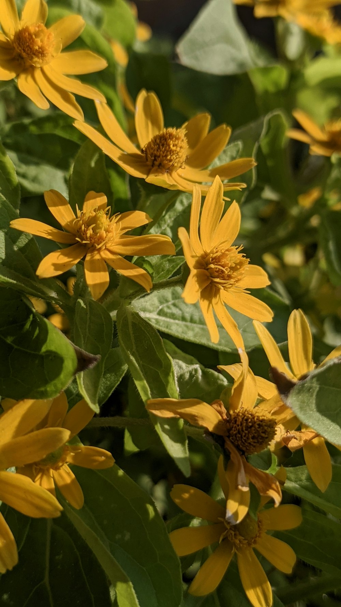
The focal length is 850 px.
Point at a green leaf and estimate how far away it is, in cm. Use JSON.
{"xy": [152, 377], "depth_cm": 14.0}
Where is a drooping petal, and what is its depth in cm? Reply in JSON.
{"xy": [188, 412], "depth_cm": 13.2}
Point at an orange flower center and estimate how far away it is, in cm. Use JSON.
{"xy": [224, 266], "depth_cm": 14.5}
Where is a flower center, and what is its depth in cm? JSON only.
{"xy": [250, 429], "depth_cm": 13.4}
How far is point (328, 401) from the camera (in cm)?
13.6
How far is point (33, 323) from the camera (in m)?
0.14
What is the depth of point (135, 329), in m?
0.14
